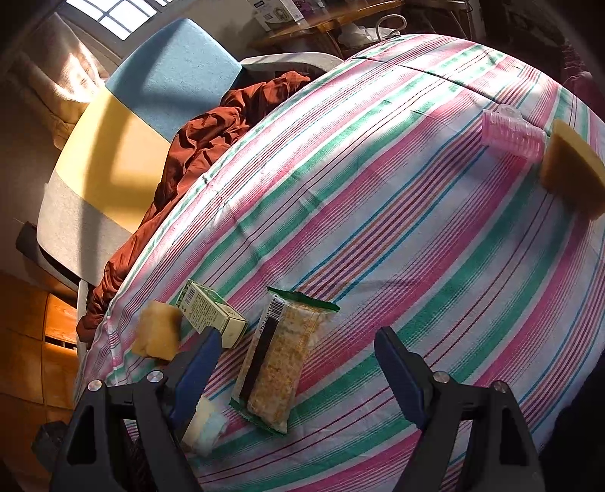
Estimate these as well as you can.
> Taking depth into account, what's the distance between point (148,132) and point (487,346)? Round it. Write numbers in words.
thirty-seven inches
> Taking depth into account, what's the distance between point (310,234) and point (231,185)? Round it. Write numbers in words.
six inches
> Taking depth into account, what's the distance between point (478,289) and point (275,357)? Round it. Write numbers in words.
six inches
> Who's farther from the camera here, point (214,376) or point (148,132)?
point (148,132)
